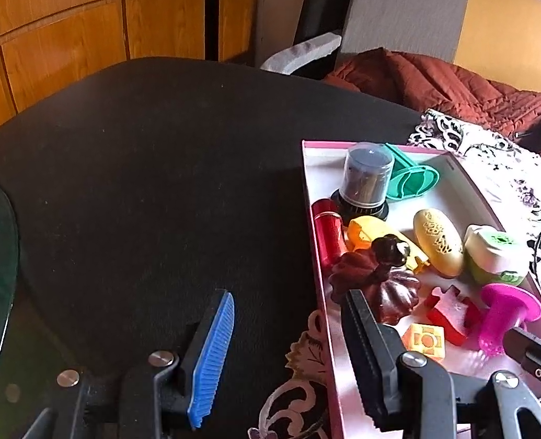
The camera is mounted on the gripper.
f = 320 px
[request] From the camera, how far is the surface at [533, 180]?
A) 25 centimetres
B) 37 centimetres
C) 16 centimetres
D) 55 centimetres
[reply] B
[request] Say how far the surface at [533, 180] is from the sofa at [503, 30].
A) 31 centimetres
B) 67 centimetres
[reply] B
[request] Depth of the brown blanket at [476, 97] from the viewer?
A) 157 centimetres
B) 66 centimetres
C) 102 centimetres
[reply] B
